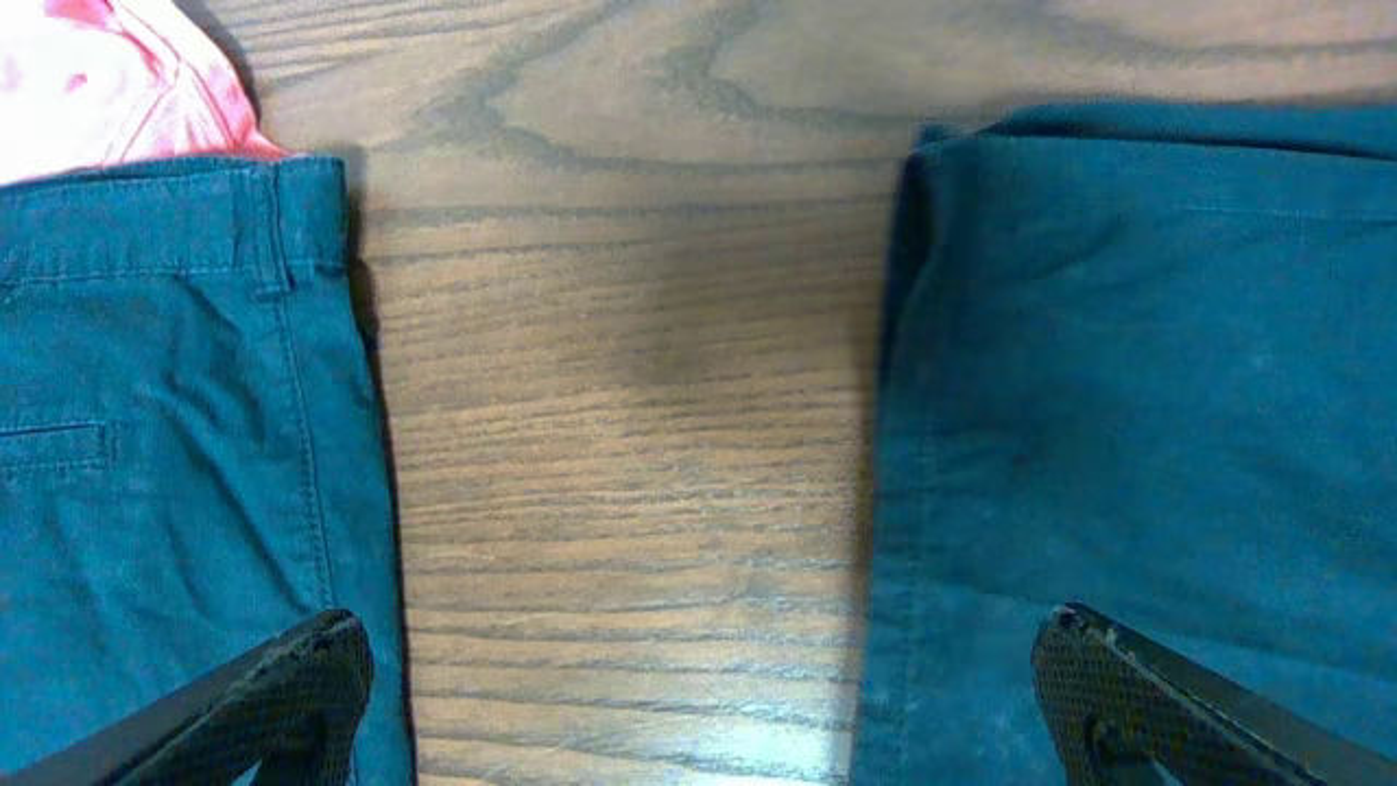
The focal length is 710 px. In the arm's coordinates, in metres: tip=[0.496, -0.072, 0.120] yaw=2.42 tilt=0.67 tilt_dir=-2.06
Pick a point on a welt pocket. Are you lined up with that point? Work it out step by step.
Welt pocket: pixel (55, 446)
Where the gripper would land if it went straight down: (772, 583)
Offset right in the picture ~ -0.213 m
Offset up in the picture ~ 0.038 m
Picture right, in the arm's axes = (cos(yaw), sin(yaw)) = (cos(2.42), sin(2.42)) = (-0.751, 0.661)
Picture up, in the arm's axes = (-sin(yaw), cos(yaw)) = (-0.661, -0.751)
Move = offset right * picture right + offset up * picture up = -0.213 * (-0.751, 0.661) + 0.038 * (-0.661, -0.751) = (0.135, -0.169) m
Goal = tip + move = (0.496, -0.072) + (0.135, -0.169) = (0.631, -0.241) m
Distance to move = sqrt(0.135**2 + (-0.169)**2) = 0.216 m
Lined up (within 0.02 m)? 0.216 >= 0.02, so no
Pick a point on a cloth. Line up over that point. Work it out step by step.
Cloth: pixel (1138, 405)
Where the gripper would land if it went straight down: (772, 583)
Offset right in the picture ~ 0.107 m
Offset up in the picture ~ 0.053 m
Picture right, in the arm's axes = (cos(yaw), sin(yaw)) = (cos(2.42), sin(2.42)) = (-0.751, 0.661)
Picture up, in the arm's axes = (-sin(yaw), cos(yaw)) = (-0.661, -0.751)
Move = offset right * picture right + offset up * picture up = 0.107 * (-0.751, 0.661) + 0.053 * (-0.661, -0.751) = (-0.115, 0.031) m
Goal = tip + move = (0.496, -0.072) + (-0.115, 0.031) = (0.381, -0.041) m
Distance to move = sqrt((-0.115)**2 + 0.031**2) = 0.119 m
Lined up already (within 0.02 m)? 0.119 >= 0.02, so no
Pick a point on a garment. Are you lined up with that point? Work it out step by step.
Garment: pixel (118, 84)
Where the gripper would land if it went straight down: (772, 583)
Offset right in the picture ~ -0.246 m
Offset up in the picture ~ 0.180 m
Picture right, in the arm's axes = (cos(yaw), sin(yaw)) = (cos(2.42), sin(2.42)) = (-0.751, 0.661)
Picture up, in the arm's axes = (-sin(yaw), cos(yaw)) = (-0.661, -0.751)
Move = offset right * picture right + offset up * picture up = -0.246 * (-0.751, 0.661) + 0.180 * (-0.661, -0.751) = (0.066, -0.298) m
Goal = tip + move = (0.496, -0.072) + (0.066, -0.298) = (0.562, -0.370) m
Distance to move = sqrt(0.066**2 + (-0.298)**2) = 0.305 m
Lined up (within 0.02 m)? 0.305 >= 0.02, so no
